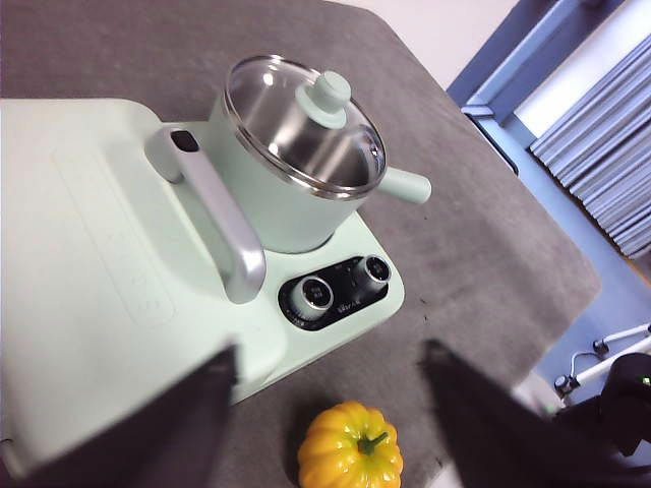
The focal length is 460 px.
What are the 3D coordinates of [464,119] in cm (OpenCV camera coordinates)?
(28.1, -26.9, 99.4)

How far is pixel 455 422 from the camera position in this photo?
9.9 centimetres

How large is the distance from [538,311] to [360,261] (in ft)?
1.264

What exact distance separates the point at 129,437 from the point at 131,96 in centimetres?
50.8

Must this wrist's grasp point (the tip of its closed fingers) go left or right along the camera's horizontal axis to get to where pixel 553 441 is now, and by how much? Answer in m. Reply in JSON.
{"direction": "right", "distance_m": 0.034}

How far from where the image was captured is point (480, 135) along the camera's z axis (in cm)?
98.9

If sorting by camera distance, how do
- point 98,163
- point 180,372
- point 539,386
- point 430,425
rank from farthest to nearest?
point 539,386 → point 430,425 → point 98,163 → point 180,372

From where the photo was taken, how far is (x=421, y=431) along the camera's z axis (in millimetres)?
452

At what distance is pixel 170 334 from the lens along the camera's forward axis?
28.0cm

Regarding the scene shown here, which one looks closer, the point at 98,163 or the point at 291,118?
the point at 98,163

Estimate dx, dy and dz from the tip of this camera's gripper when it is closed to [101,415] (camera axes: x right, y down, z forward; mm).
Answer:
(-121, 59, 117)

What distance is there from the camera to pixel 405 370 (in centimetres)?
48.7

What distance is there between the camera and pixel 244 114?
1.161 ft

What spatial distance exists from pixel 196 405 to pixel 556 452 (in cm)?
6.5

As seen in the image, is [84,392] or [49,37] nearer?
[84,392]

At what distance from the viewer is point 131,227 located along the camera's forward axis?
0.310 meters

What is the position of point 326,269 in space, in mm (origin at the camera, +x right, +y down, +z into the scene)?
(-7, 24, 428)

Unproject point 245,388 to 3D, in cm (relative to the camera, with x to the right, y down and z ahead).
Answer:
(-5.8, 9.5, 30.6)

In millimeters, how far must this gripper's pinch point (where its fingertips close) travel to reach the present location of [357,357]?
352

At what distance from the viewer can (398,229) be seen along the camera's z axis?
63.3 cm

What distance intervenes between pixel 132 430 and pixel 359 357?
398 mm

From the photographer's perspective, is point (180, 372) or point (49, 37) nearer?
point (180, 372)

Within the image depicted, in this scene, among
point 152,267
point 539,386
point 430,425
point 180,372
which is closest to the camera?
point 180,372

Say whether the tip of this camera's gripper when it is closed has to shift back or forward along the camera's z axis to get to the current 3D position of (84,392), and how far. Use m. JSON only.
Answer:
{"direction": "forward", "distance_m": 0.118}

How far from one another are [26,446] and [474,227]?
656 mm

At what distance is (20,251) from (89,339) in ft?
0.216

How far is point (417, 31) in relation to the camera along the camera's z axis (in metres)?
1.231
